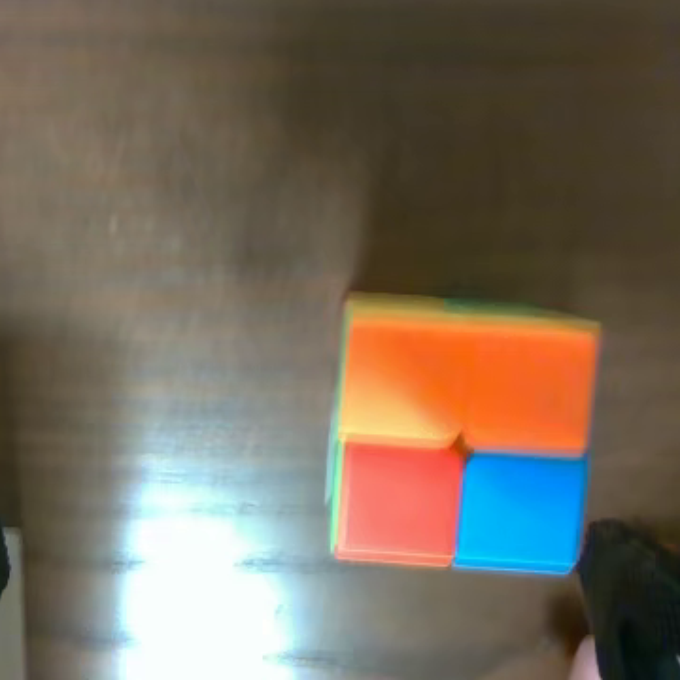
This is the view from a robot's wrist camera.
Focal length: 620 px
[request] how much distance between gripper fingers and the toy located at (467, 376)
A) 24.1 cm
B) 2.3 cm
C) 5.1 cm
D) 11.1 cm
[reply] C)
